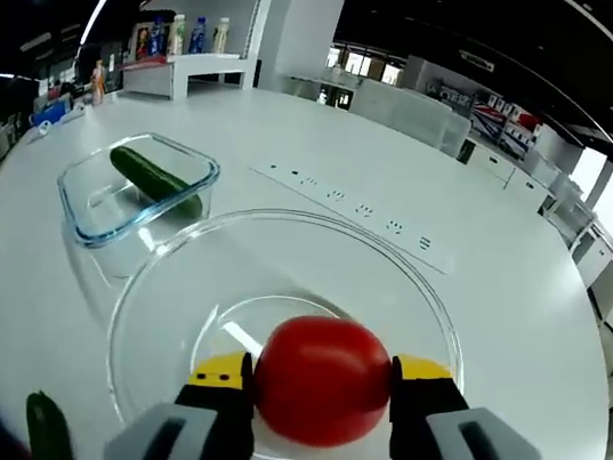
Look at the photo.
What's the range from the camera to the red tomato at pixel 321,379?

3.0 in.

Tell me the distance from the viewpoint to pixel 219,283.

7.0 in.

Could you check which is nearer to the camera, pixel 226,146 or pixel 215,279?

Pixel 215,279.

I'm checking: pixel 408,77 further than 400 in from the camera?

No.

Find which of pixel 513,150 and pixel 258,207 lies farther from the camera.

Pixel 513,150.

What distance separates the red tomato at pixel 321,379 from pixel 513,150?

329.0 in.

